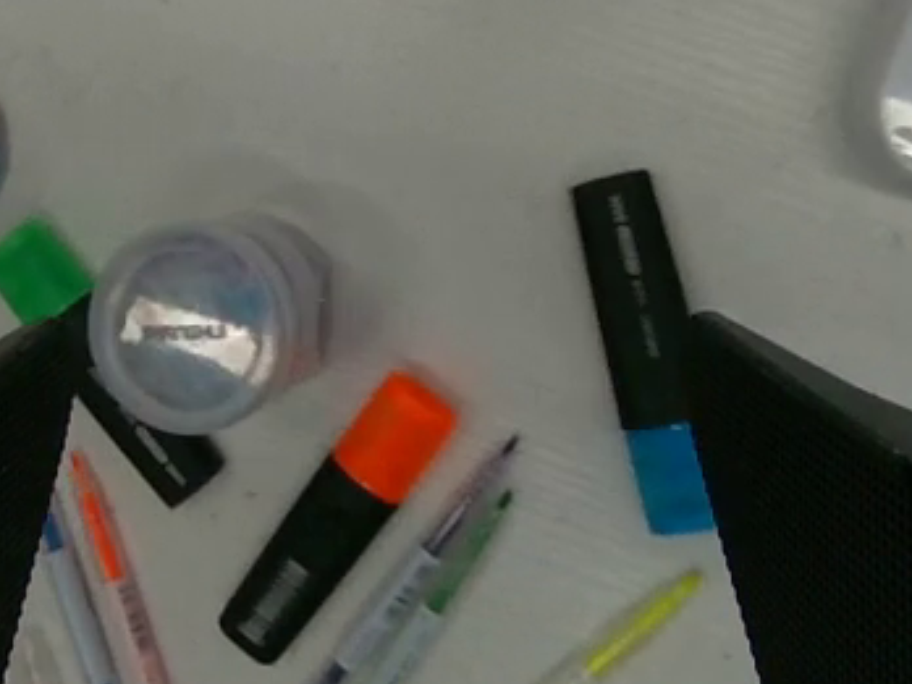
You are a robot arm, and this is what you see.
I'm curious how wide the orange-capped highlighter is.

Close to 25 millimetres.

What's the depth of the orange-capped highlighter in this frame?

Looks like 312 millimetres.

